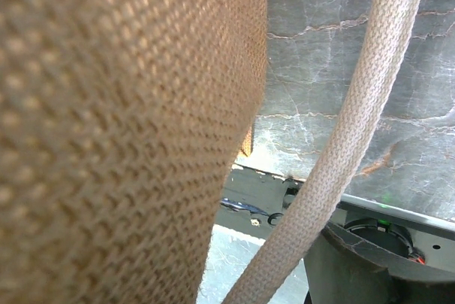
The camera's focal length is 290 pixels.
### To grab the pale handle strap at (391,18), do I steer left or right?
right

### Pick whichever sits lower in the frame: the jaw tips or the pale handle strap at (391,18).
the jaw tips

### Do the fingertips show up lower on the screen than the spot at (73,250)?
no

